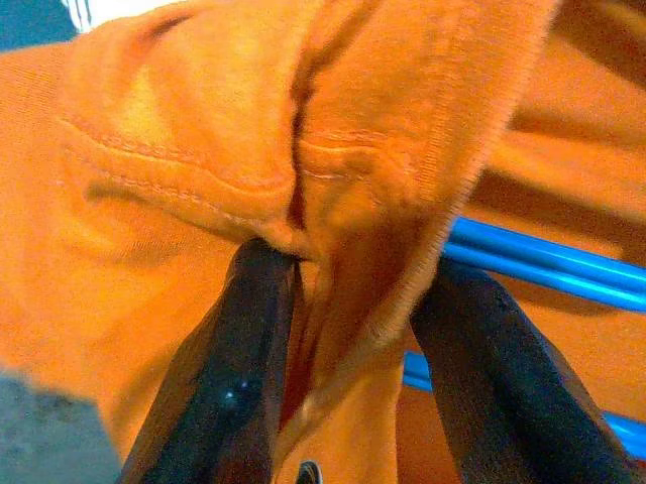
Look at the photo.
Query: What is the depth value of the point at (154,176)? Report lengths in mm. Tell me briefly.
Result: Depth: 77 millimeters.
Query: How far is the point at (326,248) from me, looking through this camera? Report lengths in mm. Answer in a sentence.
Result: It's roughly 80 millimeters from the lens.
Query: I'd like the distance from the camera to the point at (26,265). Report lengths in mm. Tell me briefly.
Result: Roughly 107 millimeters.
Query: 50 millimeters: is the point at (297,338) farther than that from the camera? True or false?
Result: True
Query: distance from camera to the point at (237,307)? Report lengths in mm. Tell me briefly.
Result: Roughly 67 millimeters from the viewpoint.
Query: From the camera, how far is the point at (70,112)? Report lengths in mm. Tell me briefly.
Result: 81 millimeters, roughly.
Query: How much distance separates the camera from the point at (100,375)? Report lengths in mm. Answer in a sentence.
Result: It's roughly 107 millimeters from the lens.
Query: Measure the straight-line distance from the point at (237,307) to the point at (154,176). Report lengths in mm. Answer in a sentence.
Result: My estimate is 31 millimeters.
